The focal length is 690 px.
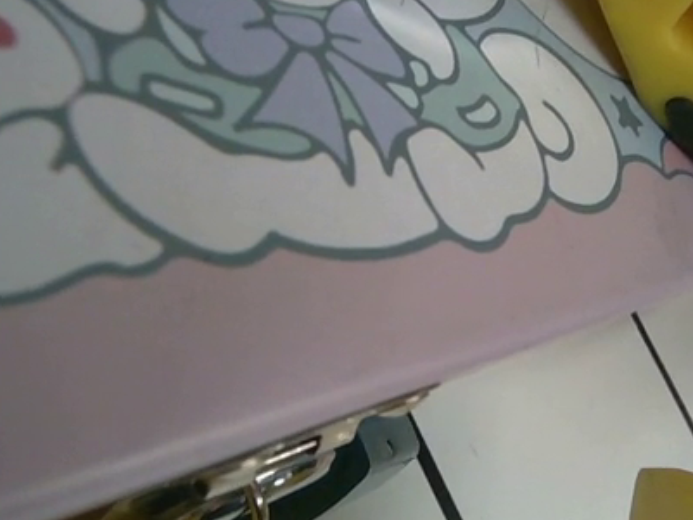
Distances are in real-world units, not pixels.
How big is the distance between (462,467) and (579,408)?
0.046 m

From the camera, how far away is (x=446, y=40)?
6.4 cm

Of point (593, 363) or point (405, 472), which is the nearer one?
point (405, 472)

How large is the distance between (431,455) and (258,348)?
0.105m

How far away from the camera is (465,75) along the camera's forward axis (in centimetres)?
6.3

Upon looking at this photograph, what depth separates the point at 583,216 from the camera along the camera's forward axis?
0.066m

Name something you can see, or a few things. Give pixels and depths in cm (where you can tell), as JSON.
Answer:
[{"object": "pastel tin box", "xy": [211, 334], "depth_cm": 4.1}, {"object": "padlock", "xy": [256, 512]}]

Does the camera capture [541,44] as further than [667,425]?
No

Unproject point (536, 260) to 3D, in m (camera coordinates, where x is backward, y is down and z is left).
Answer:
(-0.060, 0.000, -0.017)

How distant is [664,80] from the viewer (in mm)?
78

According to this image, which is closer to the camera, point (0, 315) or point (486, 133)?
point (0, 315)

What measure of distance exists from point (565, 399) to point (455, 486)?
0.046 m

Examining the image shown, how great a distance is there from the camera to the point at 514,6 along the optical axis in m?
0.072

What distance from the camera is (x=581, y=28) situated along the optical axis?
0.080 m

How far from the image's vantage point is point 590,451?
0.167 meters

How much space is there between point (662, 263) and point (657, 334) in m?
0.150

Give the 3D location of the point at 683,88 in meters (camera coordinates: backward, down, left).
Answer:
(-0.078, -0.021, -0.040)

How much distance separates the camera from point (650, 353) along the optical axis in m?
0.200
